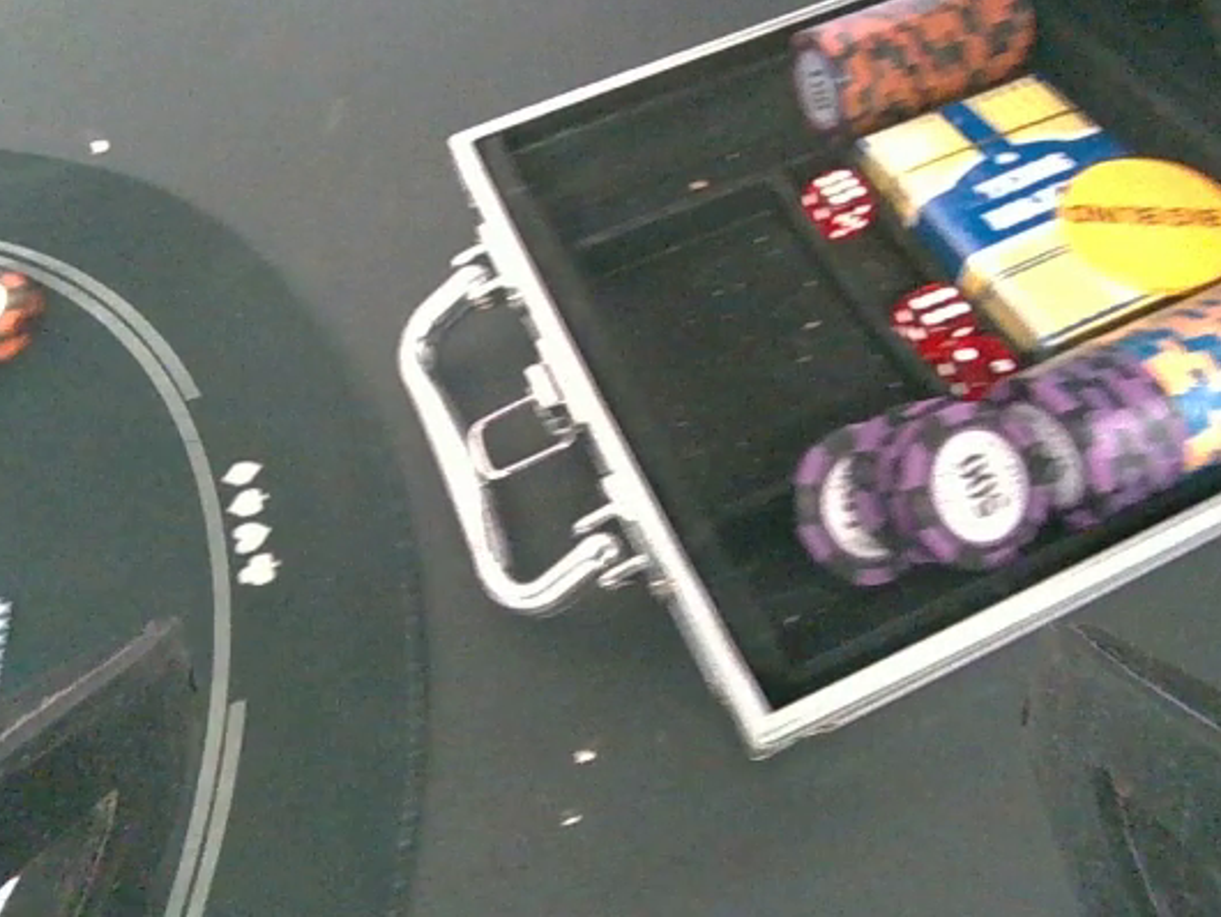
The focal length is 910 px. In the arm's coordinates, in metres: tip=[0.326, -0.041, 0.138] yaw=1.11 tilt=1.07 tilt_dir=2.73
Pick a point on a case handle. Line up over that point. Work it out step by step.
Case handle: at (468, 473)
Spot straight below the gripper: (658, 849)
Error right in the image ≈ -0.048 m
Error up in the image ≈ 0.089 m
Image right, in the arm's axes = (cos(yaw), sin(yaw)) = (cos(1.11), sin(1.11)) = (0.445, 0.896)
Image up, in the arm's axes = (-sin(yaw), cos(yaw)) = (-0.896, 0.445)
Move = error right × image right + error up × image up = -0.048 × (0.445, 0.896) + 0.089 × (-0.896, 0.445) = (-0.101, -0.003) m
Target = tip + move = (0.326, -0.041) + (-0.101, -0.003) = (0.225, -0.044) m
Length of the move = √((-0.101)² + (-0.003)²) = 0.101 m
Lined up before the move (within 0.02 m)? 0.101 ≥ 0.02, so no
